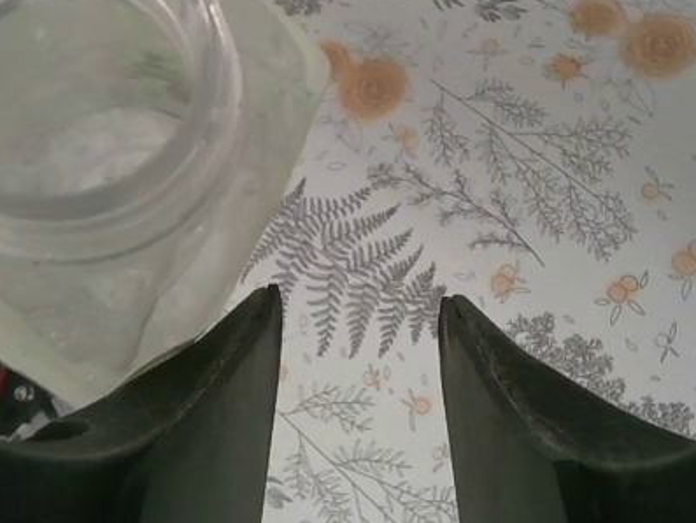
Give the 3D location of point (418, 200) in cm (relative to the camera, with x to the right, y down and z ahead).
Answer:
(4.2, -3.7, 41.2)

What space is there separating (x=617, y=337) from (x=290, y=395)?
18.6 centimetres

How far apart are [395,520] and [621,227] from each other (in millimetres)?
197

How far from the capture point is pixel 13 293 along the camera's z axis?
112 millimetres

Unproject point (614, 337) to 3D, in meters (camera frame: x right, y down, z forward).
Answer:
(0.138, 0.039, 0.355)

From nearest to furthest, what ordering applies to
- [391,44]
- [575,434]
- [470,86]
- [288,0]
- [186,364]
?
[575,434] < [186,364] < [470,86] < [391,44] < [288,0]

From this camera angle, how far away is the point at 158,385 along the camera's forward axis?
93mm

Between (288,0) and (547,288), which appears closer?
(547,288)

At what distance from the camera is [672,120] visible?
36.9 cm

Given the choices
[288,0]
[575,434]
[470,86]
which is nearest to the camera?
[575,434]

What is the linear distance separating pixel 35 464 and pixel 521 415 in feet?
0.18

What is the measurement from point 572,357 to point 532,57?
0.590 ft

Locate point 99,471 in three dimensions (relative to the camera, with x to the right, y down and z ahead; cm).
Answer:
(-1.8, 1.5, 5.2)

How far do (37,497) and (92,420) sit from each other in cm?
3.3

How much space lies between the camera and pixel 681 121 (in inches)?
14.45

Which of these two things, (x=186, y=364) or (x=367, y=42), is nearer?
(x=186, y=364)

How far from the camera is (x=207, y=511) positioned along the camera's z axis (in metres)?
0.08

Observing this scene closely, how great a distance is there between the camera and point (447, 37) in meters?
0.43

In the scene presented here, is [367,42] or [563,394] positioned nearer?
[563,394]

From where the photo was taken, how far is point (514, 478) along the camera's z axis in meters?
0.07

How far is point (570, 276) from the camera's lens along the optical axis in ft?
1.21

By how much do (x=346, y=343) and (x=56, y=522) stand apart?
358 millimetres

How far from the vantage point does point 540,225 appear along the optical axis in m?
0.38
